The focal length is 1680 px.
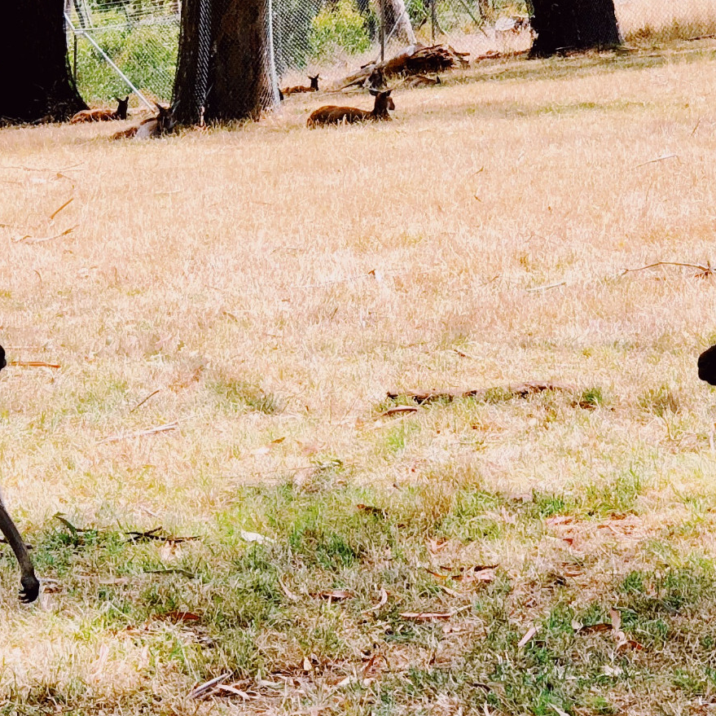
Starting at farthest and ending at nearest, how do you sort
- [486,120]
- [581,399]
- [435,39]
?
[435,39] > [486,120] > [581,399]

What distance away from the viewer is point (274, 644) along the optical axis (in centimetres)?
478

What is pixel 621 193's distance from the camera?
10.9m

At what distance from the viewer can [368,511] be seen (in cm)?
575

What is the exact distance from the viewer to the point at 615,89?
18663mm

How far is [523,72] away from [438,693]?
1921 cm

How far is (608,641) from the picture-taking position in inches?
182

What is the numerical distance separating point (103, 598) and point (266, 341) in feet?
9.62

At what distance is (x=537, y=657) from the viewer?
4548 mm

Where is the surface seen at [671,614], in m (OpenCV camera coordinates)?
(0.89, 0.72, 4.76)

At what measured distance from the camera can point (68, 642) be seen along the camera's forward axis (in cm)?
485

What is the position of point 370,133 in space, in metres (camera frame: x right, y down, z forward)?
(0.12, -2.18, 16.19)

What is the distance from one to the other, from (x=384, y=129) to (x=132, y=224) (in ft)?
18.8

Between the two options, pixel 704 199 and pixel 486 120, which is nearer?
pixel 704 199

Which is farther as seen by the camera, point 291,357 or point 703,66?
point 703,66

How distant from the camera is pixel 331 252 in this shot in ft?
32.2

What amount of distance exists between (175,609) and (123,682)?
1.66ft

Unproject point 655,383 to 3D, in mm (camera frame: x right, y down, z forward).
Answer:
(1220, 103, 6863)

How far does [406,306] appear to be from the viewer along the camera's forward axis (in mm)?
8396

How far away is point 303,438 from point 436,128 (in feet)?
33.2

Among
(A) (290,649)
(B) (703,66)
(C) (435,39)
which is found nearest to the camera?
(A) (290,649)

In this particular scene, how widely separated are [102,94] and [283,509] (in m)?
24.1
